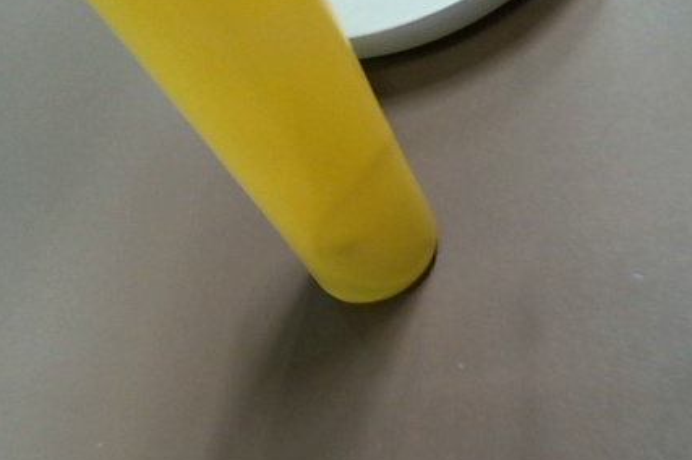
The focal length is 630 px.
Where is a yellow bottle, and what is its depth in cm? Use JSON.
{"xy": [221, 10], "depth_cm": 12.1}
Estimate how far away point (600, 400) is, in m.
0.174
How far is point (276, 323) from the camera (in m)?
0.224
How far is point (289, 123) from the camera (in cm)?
14.8
